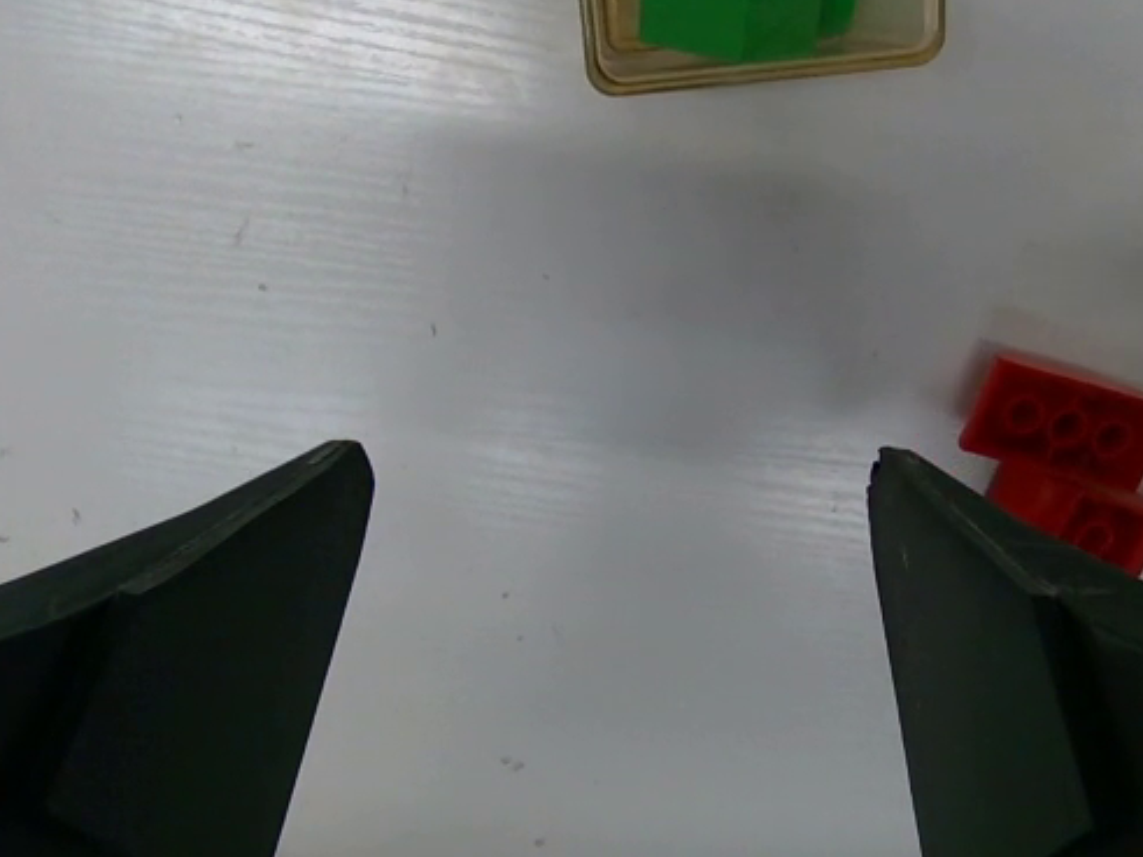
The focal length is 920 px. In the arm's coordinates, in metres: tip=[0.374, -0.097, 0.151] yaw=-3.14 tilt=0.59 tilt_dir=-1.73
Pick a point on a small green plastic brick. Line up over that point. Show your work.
Small green plastic brick: pixel (736, 10)
Where the gripper would land: (575, 289)
Offset right in the picture ≈ 0.035 m
Offset up in the picture ≈ 0.076 m
Picture right, in the arm's axes = (cos(yaw), sin(yaw)) = (cos(-3.14), sin(-3.14)) = (-1.000, -0.002)
Picture up, in the arm's axes = (-sin(yaw), cos(yaw)) = (0.002, -1.000)
Move = offset right × picture right + offset up × picture up = 0.035 × (-1.000, -0.002) + 0.076 × (0.002, -1.000) = (-0.035, -0.076) m
Target = tip + move = (0.374, -0.097) + (-0.035, -0.076) = (0.339, -0.173) m
Length of the move = √((-0.035)² + (-0.076)²) = 0.084 m
Lined up before moving (within 0.02 m)? 0.084 ≥ 0.02, so no
